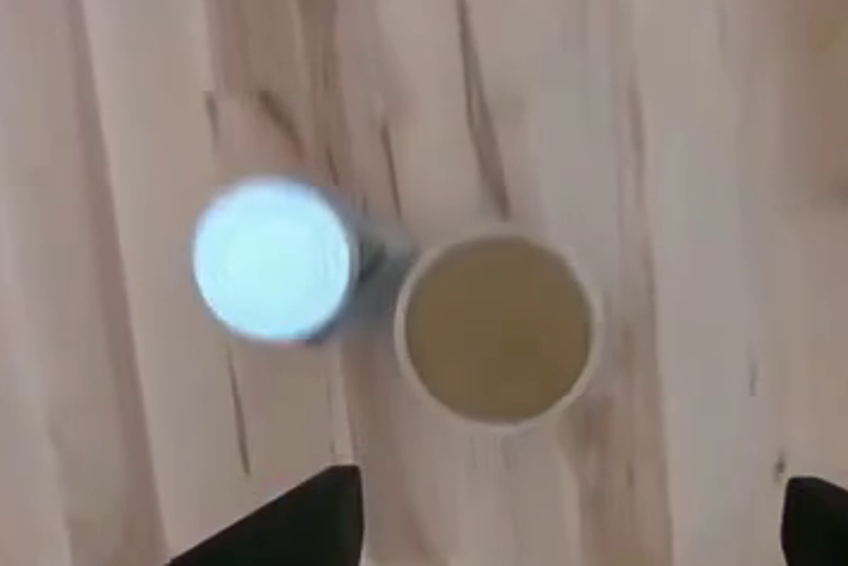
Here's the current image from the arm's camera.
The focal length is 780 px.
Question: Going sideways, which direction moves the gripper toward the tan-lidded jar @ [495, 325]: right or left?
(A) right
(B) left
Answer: (B) left

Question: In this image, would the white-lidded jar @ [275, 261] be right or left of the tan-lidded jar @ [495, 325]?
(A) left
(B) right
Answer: (A) left

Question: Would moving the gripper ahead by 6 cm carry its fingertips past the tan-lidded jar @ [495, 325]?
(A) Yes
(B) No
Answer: (B) No

